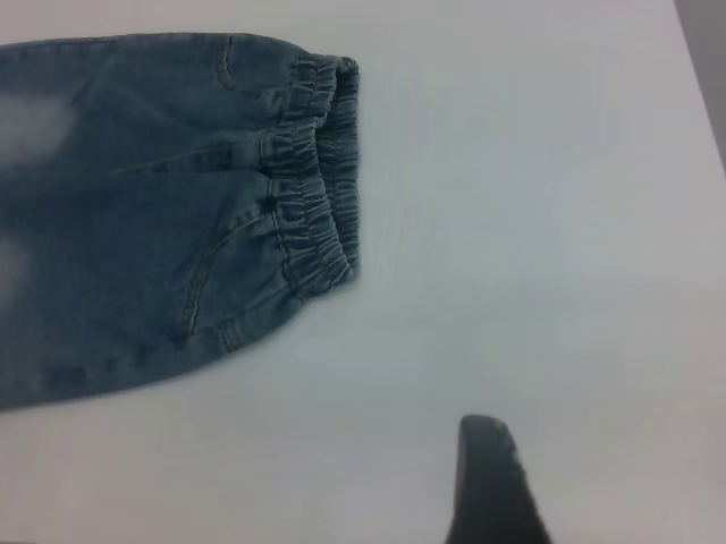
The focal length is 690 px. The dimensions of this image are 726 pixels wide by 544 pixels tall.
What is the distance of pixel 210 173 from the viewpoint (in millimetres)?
549

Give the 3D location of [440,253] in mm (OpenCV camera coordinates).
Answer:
(60, -18, 493)

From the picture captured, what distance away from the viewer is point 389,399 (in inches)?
17.14

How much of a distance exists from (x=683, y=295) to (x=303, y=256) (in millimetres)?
256

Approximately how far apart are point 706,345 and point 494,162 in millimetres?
200

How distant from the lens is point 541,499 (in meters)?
0.391

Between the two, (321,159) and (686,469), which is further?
(321,159)

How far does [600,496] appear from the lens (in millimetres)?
388

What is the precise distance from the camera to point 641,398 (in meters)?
0.416

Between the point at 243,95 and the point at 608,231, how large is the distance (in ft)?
1.052

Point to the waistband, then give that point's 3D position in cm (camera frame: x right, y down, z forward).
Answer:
(313, 171), at (-3.4, -8.4, 54.3)

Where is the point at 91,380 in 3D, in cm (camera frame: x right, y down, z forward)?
(-17.7, 6.8, 46.4)

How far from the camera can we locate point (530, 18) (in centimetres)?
61.9

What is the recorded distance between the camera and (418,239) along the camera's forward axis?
0.502 m

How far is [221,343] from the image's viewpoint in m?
0.466

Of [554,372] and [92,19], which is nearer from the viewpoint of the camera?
[554,372]

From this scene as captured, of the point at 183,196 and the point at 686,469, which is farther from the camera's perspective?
the point at 183,196

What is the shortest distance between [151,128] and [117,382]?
0.766ft
